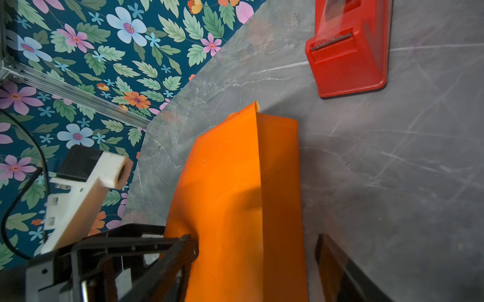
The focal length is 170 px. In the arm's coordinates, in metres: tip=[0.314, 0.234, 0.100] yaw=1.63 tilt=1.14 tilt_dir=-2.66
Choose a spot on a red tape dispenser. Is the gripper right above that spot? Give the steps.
Red tape dispenser: pixel (345, 65)
Going straight down, the gripper lands at: (317, 243)
Offset right in the picture ≈ 0.068 m
Offset up in the picture ≈ 0.123 m
Picture right, in the arm's axes = (cos(yaw), sin(yaw)) = (cos(1.63), sin(1.63)) = (-0.059, 0.998)
Picture up, in the arm's axes = (-sin(yaw), cos(yaw)) = (-0.998, -0.059)
Move = offset right × picture right + offset up × picture up = 0.068 × (-0.059, 0.998) + 0.123 × (-0.998, -0.059) = (-0.127, 0.061) m
New position = tip + move = (0.314, 0.234) + (-0.127, 0.061) = (0.187, 0.295) m
Length of the move = √((-0.127)² + 0.061²) = 0.141 m
Lined up (within 0.02 m)? 0.141 ≥ 0.02, so no
